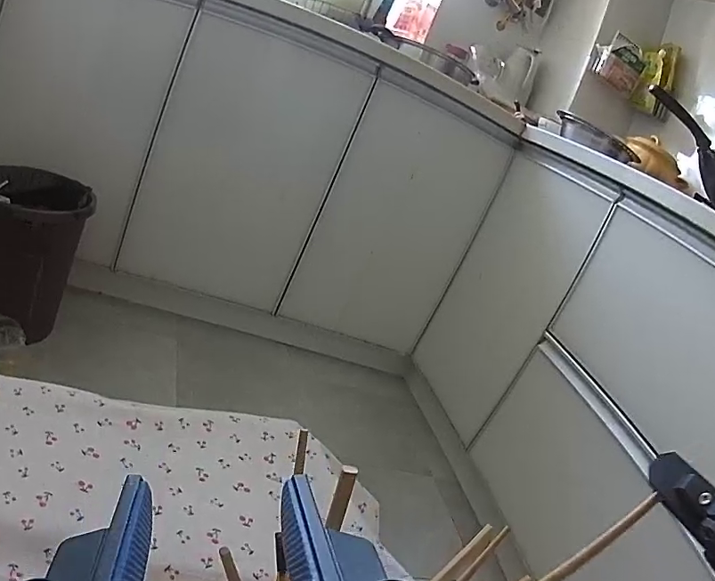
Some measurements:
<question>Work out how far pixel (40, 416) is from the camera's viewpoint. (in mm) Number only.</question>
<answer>456</answer>
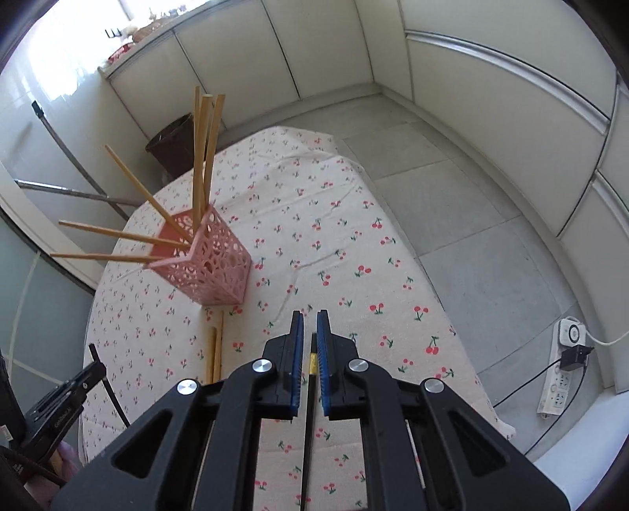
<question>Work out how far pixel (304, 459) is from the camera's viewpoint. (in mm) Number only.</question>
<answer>165</answer>
